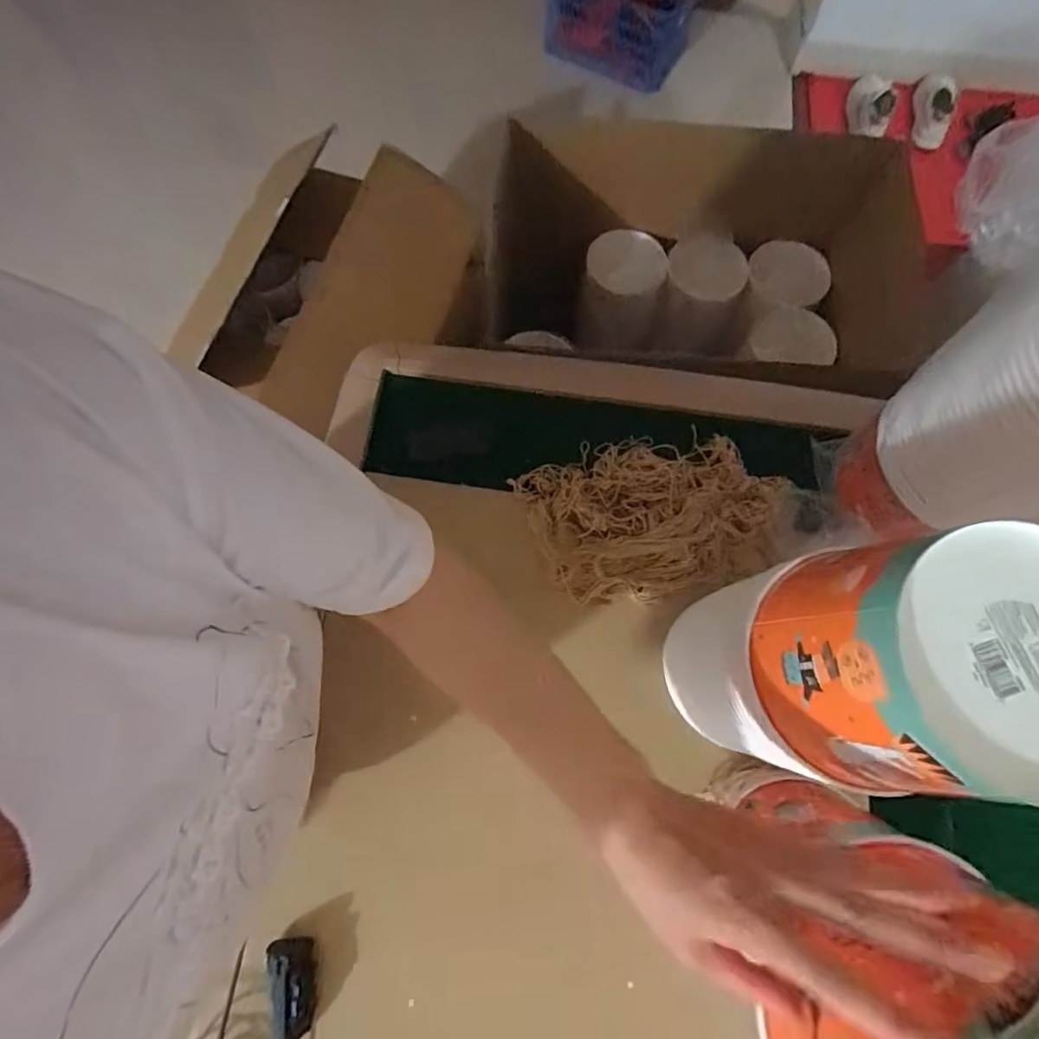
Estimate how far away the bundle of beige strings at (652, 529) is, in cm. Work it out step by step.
Edge pixels: (541, 550), (791, 485)
True span ~ 29.4 cm
Span in pixels = sqrt((791 - 541)**2 + (550 - 485)**2) = 258 px
Focal length ~ 550 px
Depth = focal length * true span / span in pixels = 550 * 29.4 / 258 = 62.7 cm
